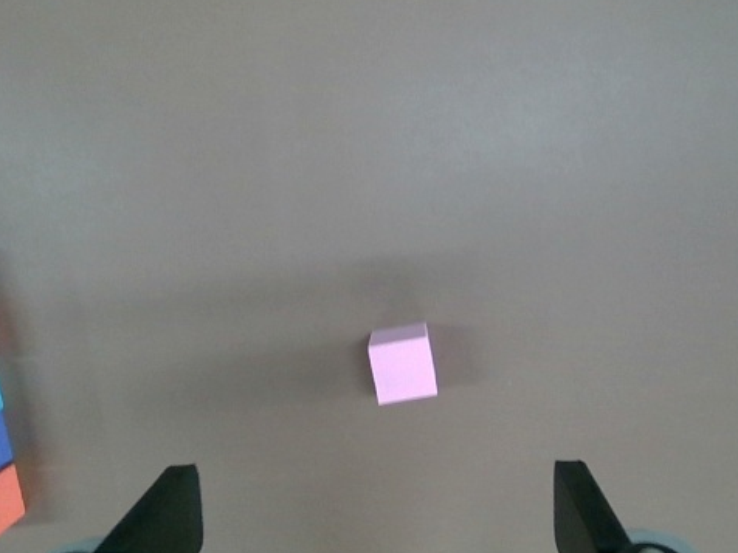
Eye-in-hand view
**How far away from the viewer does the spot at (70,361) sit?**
That's 69.6 cm.

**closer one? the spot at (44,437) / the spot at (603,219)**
Looks like the spot at (603,219).

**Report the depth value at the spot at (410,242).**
About 63.7 cm.

